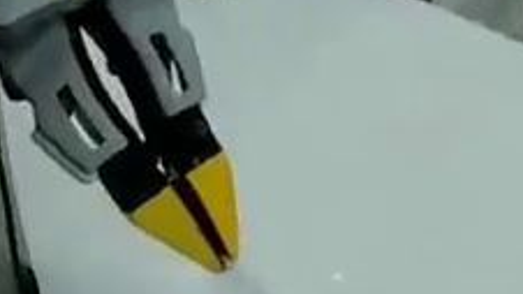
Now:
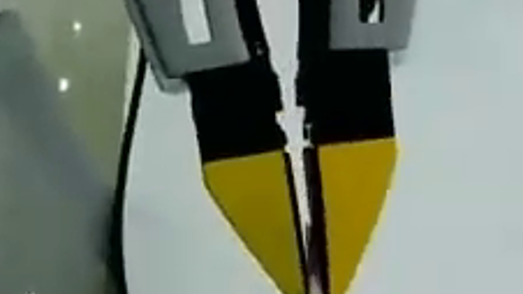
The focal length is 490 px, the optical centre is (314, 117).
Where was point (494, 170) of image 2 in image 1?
[368, 150]
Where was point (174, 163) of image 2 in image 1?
[72, 225]
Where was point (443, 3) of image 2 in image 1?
[287, 19]
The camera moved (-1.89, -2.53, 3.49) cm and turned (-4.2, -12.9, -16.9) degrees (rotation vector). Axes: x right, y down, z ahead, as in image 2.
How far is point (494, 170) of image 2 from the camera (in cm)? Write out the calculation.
In image 1: (368, 150)
Lens distortion: too large to triangulate
Estimated depth ≈ 53.1 cm
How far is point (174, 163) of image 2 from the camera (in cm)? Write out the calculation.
In image 1: (72, 225)
Lens distortion: too large to triangulate
Estimated depth ≈ 39.7 cm
